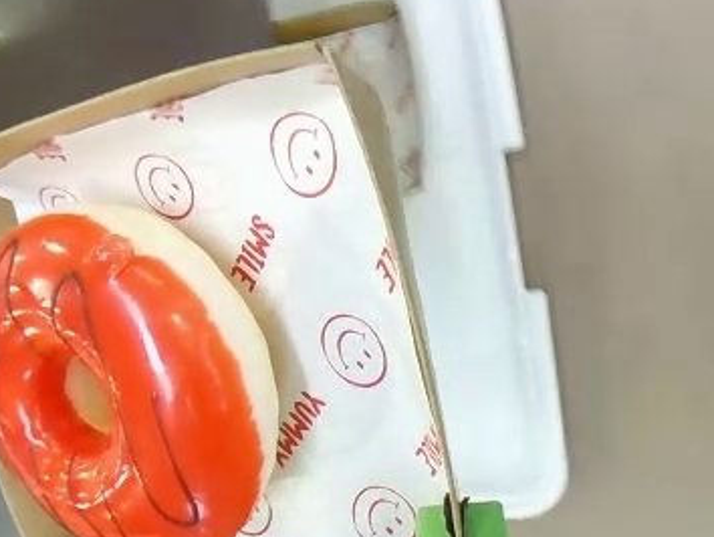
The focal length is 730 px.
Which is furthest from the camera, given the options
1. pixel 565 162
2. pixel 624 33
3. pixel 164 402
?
pixel 565 162

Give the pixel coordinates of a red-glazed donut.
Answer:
(113, 388)

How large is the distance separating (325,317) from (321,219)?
24mm

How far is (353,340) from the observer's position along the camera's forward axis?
6.71 inches

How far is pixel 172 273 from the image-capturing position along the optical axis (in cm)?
15.2

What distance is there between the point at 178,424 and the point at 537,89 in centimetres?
40.0

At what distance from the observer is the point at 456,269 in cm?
52.8

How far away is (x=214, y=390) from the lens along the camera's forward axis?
0.486 ft

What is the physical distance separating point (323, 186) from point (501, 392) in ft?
1.347

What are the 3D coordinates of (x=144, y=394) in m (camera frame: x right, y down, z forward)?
(-0.045, 0.026, 0.148)

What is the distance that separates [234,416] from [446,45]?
1.288 feet

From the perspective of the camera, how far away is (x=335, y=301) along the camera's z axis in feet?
0.554

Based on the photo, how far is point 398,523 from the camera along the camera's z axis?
188mm

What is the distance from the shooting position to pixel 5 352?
175mm

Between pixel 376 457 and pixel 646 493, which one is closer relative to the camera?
pixel 376 457

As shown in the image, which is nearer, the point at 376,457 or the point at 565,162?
the point at 376,457

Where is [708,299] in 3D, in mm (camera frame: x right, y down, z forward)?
(244, 18, 467)

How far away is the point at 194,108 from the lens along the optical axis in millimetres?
169
